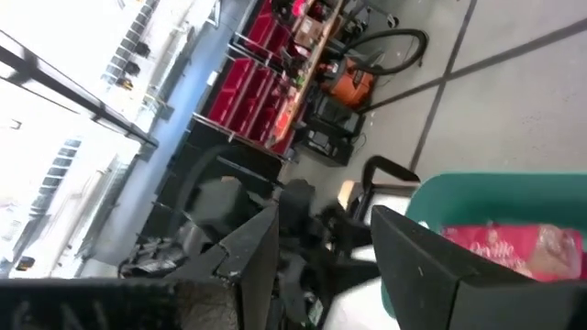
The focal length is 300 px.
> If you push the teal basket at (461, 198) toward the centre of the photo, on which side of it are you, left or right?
right
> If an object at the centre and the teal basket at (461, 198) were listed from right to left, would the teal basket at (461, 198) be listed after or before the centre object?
before
